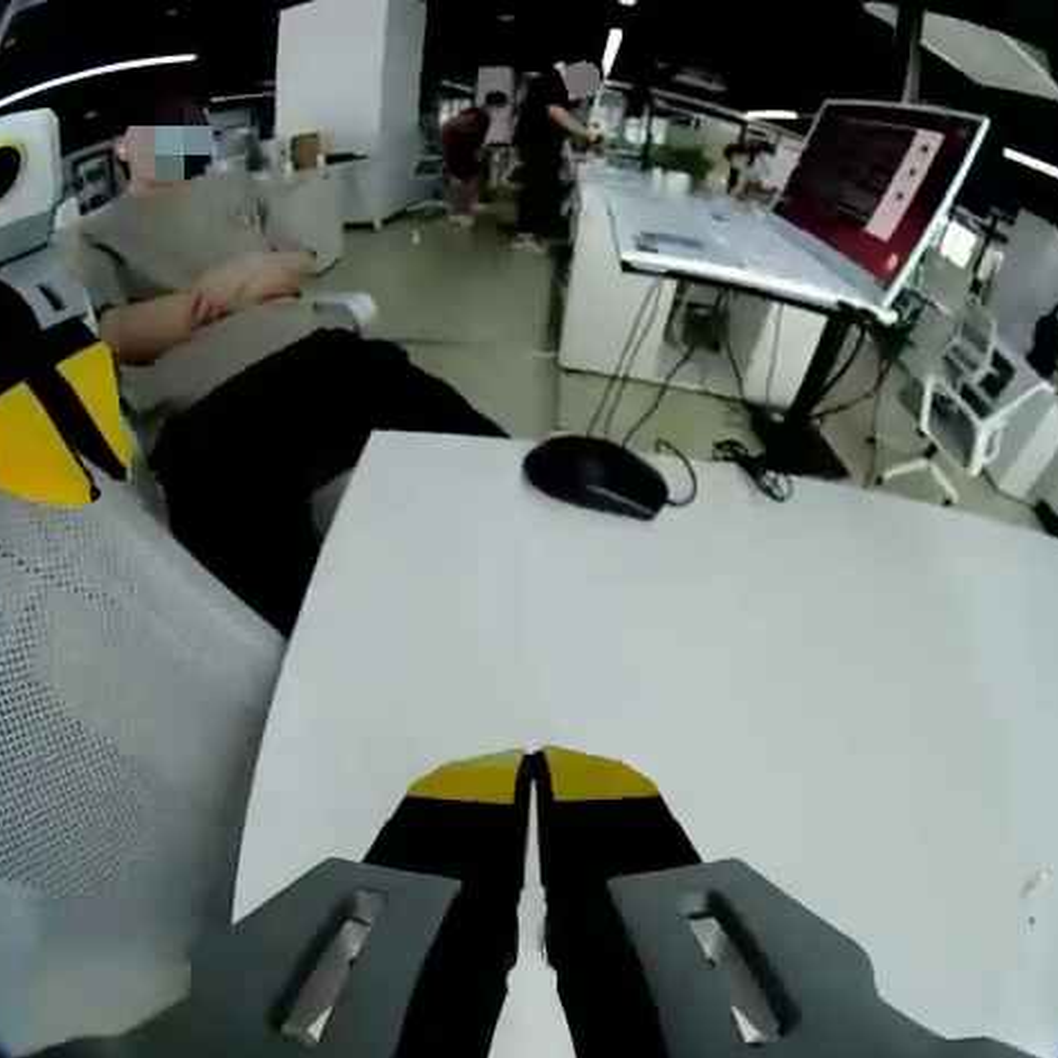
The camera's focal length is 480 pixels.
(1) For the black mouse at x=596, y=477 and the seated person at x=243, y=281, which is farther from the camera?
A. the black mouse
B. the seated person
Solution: B.
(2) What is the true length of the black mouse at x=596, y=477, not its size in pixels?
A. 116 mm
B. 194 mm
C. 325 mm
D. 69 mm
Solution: A.
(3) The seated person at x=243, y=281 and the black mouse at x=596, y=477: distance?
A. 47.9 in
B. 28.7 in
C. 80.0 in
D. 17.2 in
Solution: B.
